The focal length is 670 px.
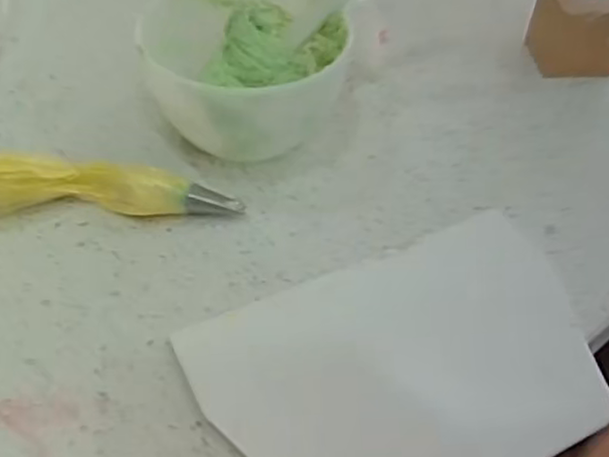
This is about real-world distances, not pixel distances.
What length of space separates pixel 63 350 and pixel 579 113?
1.173ft

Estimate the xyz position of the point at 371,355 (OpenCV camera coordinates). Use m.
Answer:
(0.030, 0.058, 0.310)

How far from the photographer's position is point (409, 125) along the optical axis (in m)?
0.44

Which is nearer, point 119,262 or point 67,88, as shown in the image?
point 119,262

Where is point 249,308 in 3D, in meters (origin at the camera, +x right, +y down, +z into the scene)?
(-0.027, 0.039, 0.330)

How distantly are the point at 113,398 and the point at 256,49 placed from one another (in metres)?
0.21

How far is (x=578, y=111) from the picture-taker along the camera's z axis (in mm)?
459

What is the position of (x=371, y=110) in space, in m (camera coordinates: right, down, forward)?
(0.044, -0.078, 0.445)

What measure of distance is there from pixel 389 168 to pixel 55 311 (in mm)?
203

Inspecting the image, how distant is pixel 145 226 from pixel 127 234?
0.035 feet

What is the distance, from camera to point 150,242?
359 millimetres

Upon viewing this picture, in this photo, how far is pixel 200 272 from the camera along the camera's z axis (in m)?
0.34

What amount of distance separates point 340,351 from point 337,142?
0.502 ft

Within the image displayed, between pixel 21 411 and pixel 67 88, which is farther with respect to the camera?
pixel 67 88

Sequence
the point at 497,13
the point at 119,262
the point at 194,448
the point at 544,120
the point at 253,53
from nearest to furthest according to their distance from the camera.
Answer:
the point at 194,448
the point at 119,262
the point at 253,53
the point at 544,120
the point at 497,13

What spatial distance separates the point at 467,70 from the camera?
0.49 meters

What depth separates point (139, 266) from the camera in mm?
347

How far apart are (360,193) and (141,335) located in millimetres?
148

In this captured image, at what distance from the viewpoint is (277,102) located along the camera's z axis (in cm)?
34.3

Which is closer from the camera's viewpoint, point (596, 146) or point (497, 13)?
point (596, 146)

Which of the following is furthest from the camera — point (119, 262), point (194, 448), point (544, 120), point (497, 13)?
point (497, 13)

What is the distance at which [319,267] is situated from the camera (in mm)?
350

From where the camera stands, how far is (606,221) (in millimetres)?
384
